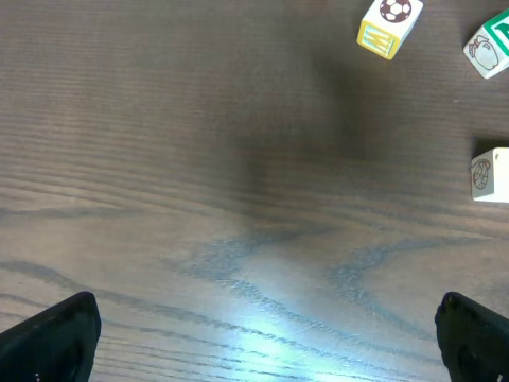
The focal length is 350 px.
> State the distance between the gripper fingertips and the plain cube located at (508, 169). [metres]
0.193 m.
